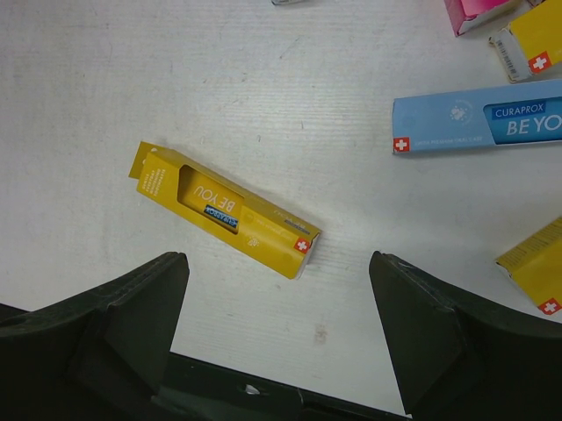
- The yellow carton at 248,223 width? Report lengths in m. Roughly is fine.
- I'd put it at 0.05 meters.
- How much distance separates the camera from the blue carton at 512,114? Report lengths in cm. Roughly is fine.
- 22 centimeters from the camera.
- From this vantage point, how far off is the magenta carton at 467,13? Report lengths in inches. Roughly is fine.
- Depth: 8 inches.
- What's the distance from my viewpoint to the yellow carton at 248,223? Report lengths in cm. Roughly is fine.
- 27 centimeters, roughly.
